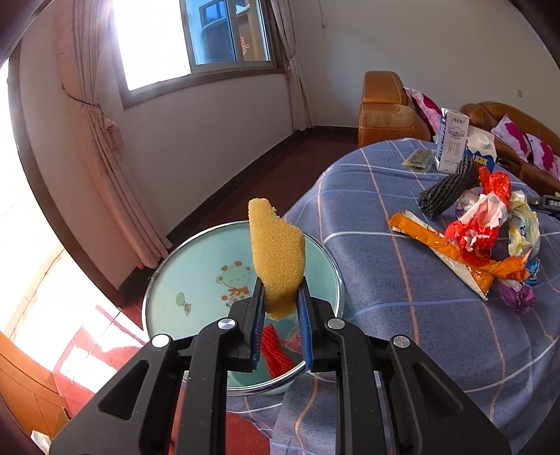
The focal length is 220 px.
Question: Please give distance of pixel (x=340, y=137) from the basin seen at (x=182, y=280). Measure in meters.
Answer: 2.614 m

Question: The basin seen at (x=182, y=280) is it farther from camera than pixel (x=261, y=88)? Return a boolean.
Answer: false

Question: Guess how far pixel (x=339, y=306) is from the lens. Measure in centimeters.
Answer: 18.2 cm

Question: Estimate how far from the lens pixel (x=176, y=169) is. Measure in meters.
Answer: 1.132 m

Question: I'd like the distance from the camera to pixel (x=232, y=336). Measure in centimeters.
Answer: 7.3 cm

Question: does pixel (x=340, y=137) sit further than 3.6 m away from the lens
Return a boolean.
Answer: false

